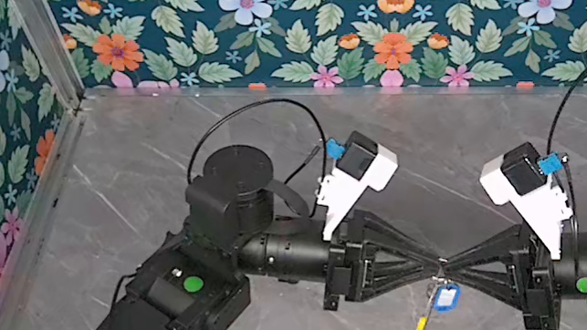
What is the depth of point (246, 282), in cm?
56.3
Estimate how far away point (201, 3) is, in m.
1.117
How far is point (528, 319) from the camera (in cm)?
55.5
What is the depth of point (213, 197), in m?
0.526
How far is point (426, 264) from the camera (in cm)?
60.2
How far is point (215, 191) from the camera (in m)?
0.530
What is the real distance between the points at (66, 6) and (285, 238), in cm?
76.5
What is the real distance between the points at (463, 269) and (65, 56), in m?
0.897
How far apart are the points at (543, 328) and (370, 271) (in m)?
0.153
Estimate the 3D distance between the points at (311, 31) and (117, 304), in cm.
73.1
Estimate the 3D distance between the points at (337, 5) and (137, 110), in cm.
41.4
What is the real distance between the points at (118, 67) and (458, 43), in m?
0.622
